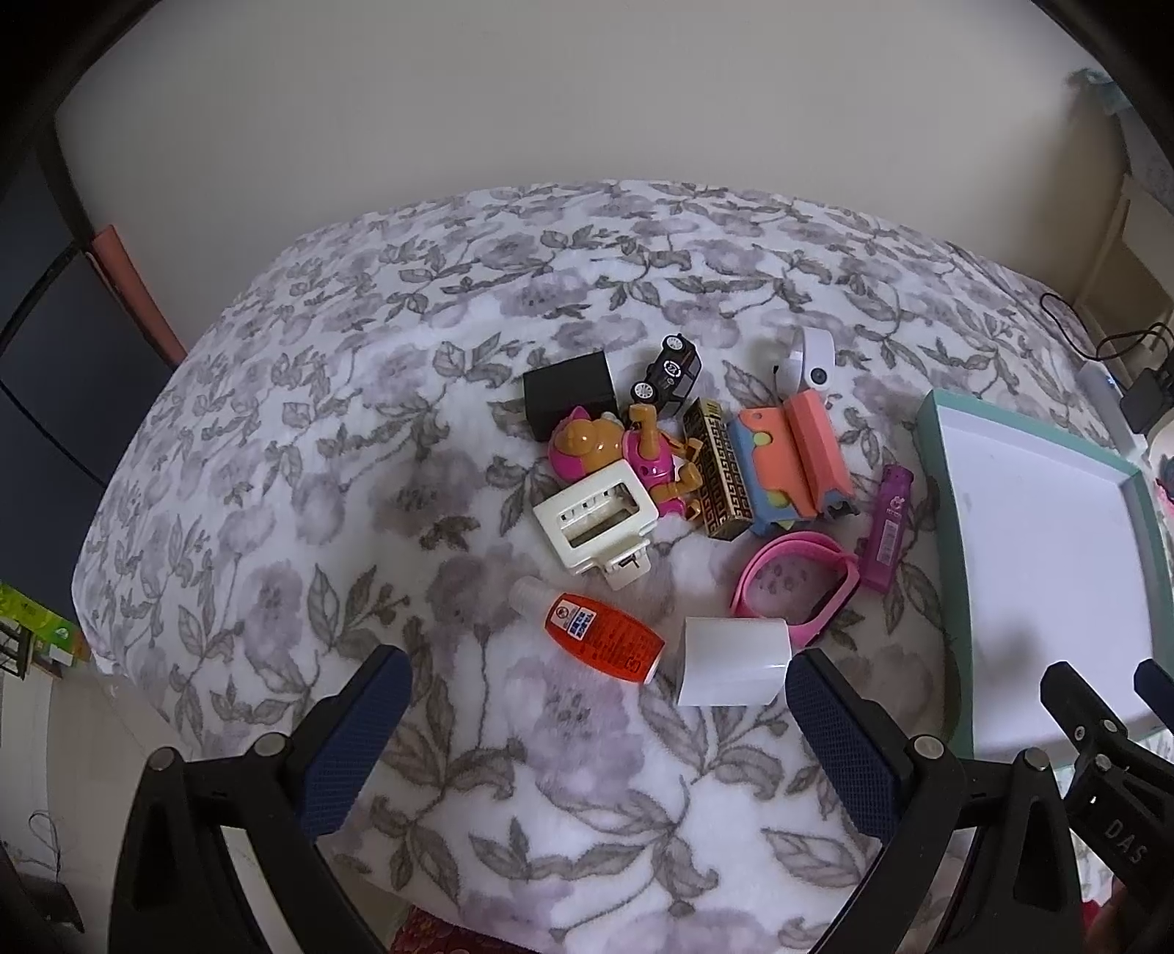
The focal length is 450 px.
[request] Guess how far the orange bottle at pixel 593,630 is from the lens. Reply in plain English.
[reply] From the viewpoint of this photo, the orange bottle at pixel 593,630 is 7.4 inches away.
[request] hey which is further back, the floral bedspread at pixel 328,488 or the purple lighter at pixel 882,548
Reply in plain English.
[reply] For the floral bedspread at pixel 328,488 versus the purple lighter at pixel 882,548, the deeper object is the floral bedspread.
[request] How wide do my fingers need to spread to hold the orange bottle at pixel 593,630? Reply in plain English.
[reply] The width of the orange bottle at pixel 593,630 is 1.0 inches.
